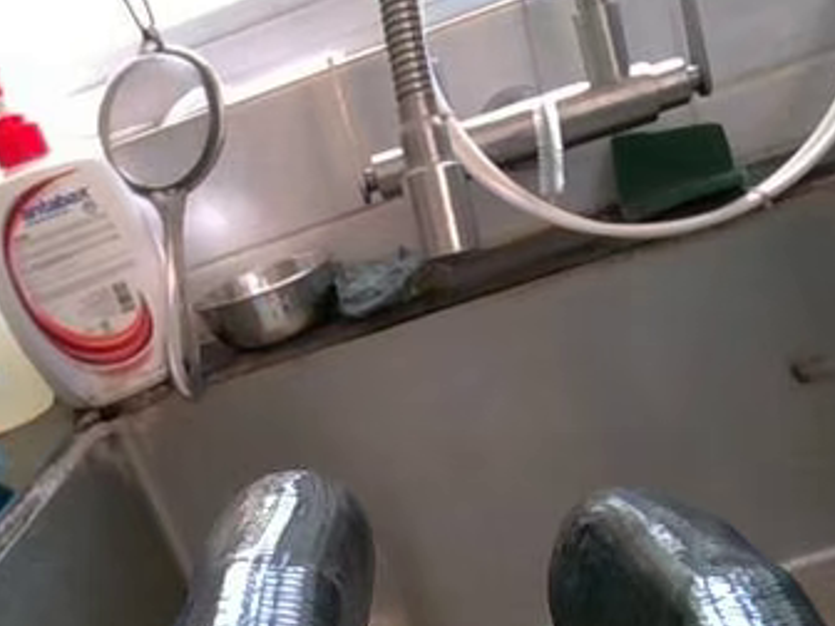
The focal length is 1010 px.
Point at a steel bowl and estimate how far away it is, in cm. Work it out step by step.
Position in the image: (279, 301)
Opposite edges: (211, 327), (328, 280)
Size in pixels = sqrt((328 - 211)**2 + (327 - 280)**2) = 126 px
Real size ~ 7.0 cm
Distance = focal length * real size / size in pixels = 1010 * 7.0 / 126 = 56.1 cm
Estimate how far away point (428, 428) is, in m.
0.559
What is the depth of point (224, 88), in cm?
54.8
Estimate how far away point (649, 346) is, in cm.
54.0
